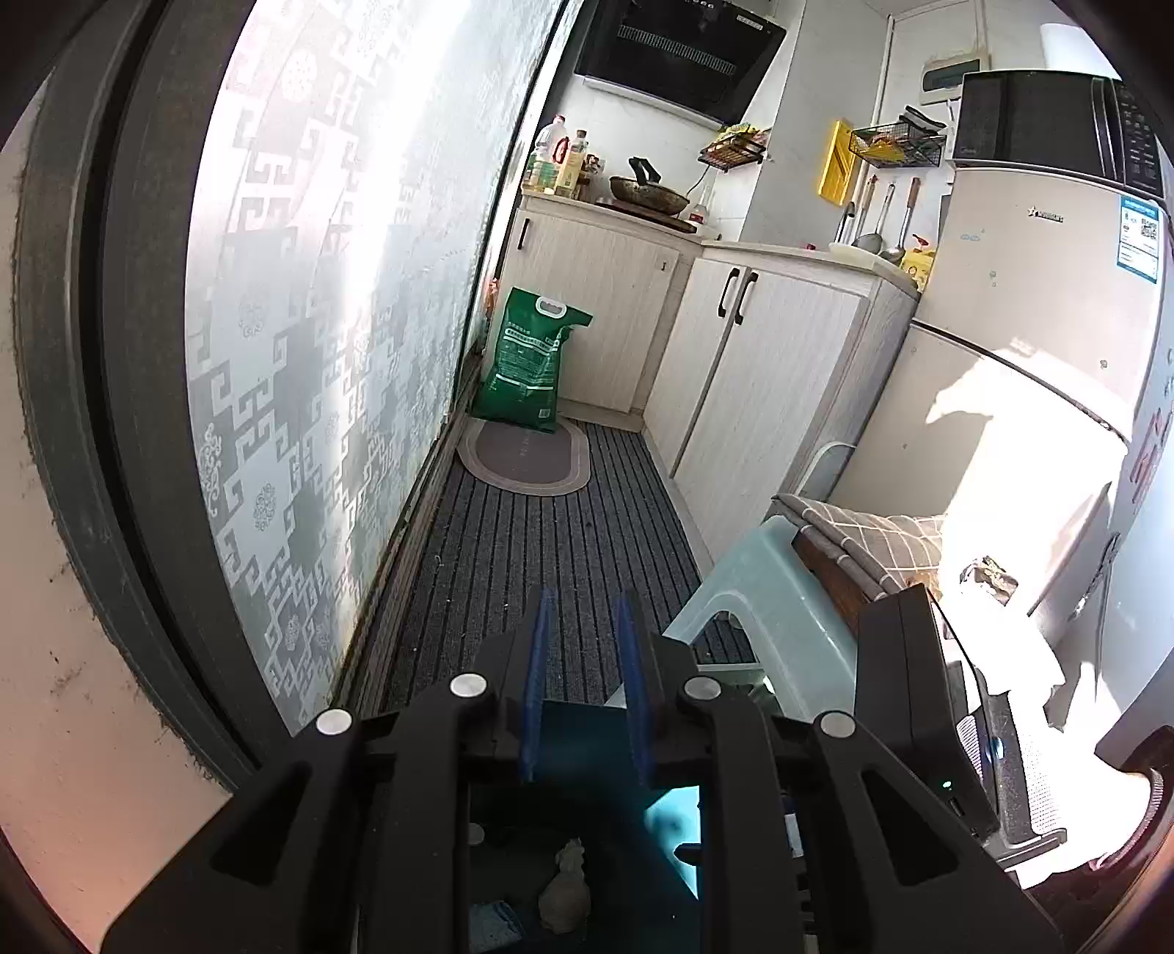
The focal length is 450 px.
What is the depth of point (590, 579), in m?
0.89
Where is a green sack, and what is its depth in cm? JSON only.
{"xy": [519, 392], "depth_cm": 134.6}
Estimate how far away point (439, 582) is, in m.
0.77
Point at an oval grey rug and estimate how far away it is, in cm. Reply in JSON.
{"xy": [515, 459], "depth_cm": 121.9}
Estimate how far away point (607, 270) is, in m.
1.31
